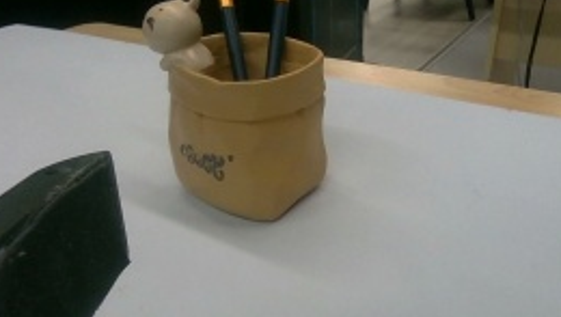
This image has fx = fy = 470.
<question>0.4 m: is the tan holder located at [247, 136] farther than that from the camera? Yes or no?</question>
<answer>No.</answer>
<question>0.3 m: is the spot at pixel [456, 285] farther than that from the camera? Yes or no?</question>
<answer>No.</answer>
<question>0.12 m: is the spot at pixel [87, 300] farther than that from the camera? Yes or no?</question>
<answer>No.</answer>
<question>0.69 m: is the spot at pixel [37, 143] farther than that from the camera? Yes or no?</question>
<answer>No.</answer>
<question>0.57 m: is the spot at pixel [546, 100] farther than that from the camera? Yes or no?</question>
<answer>No.</answer>
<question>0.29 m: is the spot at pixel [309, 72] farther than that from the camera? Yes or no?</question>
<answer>No.</answer>
